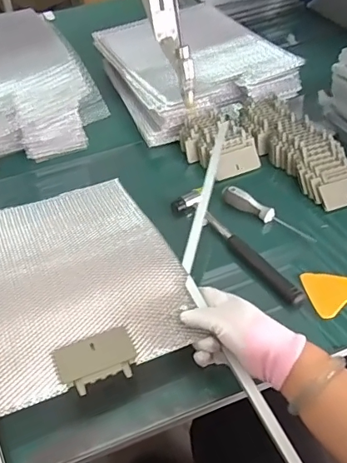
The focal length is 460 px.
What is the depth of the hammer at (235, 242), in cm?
67.5
